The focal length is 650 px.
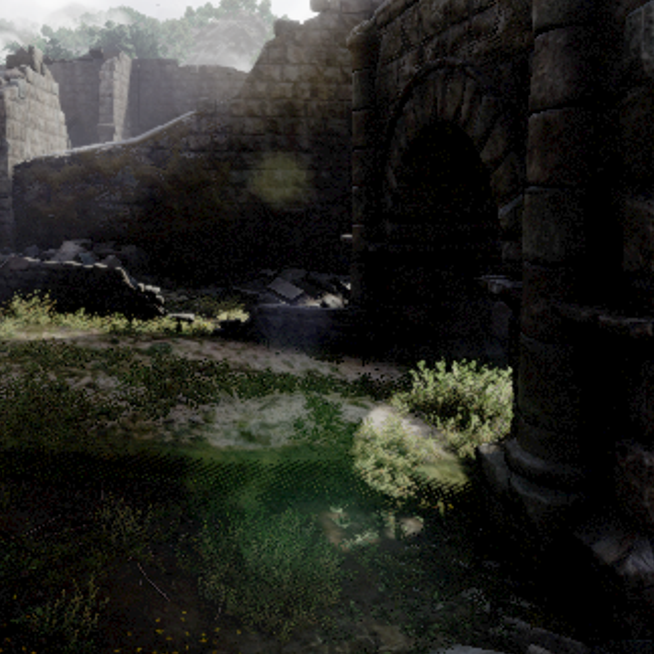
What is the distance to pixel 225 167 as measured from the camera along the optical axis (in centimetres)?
1496

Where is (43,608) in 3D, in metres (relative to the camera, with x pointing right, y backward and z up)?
(-1.79, -4.23, -1.74)

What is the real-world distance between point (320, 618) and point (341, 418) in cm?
257

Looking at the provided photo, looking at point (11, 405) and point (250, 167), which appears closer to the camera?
point (11, 405)

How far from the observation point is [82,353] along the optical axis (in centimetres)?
790

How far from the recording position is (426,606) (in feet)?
17.2

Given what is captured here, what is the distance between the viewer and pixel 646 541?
5137mm

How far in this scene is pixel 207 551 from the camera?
5332 millimetres

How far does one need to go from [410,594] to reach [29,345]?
5.44 m

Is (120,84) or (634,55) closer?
(634,55)

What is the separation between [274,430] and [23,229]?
10.7 metres

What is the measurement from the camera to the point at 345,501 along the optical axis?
21.0ft

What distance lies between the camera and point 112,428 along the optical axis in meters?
6.27

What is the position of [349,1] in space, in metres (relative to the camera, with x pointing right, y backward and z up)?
(0.52, -14.42, 7.68)

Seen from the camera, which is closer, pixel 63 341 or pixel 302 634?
pixel 302 634

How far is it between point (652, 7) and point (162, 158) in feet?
40.4

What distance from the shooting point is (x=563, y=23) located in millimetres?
4967

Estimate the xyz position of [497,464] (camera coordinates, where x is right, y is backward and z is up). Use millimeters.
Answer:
(1499, -6121, -1187)

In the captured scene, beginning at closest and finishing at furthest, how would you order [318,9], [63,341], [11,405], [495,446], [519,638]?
[519,638], [11,405], [495,446], [63,341], [318,9]

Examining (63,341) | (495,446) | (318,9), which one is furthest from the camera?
(318,9)

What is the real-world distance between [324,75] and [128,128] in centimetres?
1991

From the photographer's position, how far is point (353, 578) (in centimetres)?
516

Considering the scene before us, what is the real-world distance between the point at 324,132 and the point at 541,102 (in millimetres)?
10515
